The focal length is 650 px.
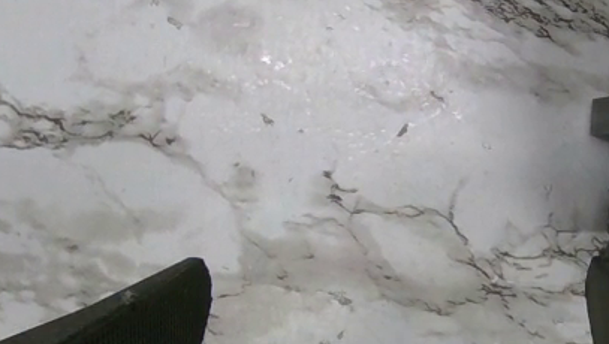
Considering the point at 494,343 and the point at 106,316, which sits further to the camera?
the point at 494,343

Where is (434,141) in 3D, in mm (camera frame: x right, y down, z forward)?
(54, -13, 262)

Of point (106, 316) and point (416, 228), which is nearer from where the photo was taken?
point (106, 316)

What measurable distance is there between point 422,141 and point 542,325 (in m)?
0.092

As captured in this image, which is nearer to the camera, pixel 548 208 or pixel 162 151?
pixel 548 208

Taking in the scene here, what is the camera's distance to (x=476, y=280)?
262 mm

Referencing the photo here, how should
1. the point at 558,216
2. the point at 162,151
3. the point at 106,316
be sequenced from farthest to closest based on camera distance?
the point at 162,151 > the point at 558,216 > the point at 106,316

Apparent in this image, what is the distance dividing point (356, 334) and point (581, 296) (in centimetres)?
9.6

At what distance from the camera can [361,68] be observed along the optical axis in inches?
10.46

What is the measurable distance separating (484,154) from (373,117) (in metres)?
0.048

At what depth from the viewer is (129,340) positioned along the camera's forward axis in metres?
0.114

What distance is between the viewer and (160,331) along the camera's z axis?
127 mm

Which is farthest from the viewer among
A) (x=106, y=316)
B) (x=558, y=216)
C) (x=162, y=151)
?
(x=162, y=151)

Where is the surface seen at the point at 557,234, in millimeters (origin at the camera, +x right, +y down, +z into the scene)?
(104, 26, 254)

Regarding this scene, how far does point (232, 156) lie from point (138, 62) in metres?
0.054

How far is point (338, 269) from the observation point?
0.892 feet

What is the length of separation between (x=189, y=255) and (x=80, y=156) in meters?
0.060

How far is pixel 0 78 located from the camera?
0.962ft

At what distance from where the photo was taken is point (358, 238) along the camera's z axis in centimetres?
27.0

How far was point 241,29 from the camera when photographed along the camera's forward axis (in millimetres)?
274

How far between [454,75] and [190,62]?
10.7cm

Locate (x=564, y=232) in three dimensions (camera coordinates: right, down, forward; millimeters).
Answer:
(107, 25, 254)

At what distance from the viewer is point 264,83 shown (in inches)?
10.76
